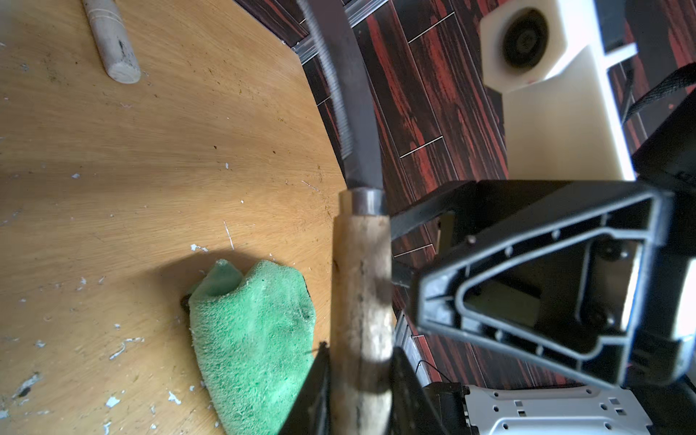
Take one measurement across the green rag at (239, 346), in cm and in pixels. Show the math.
True size ≈ 10.8 cm
Edge pixels: (194, 348), (311, 344)
Size in the image = √((311 − 194)² + (348 − 344)²) = 117 px
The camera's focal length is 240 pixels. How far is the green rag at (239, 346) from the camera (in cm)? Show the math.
Distance = focal length × true size ÷ size in the image = 240 × 10.8 ÷ 117 = 22.2 cm
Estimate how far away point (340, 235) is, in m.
0.074
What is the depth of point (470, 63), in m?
0.548
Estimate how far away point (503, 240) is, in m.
0.080
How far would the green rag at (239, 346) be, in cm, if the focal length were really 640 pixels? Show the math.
Distance = focal length × true size ÷ size in the image = 640 × 10.8 ÷ 117 = 59.1 cm
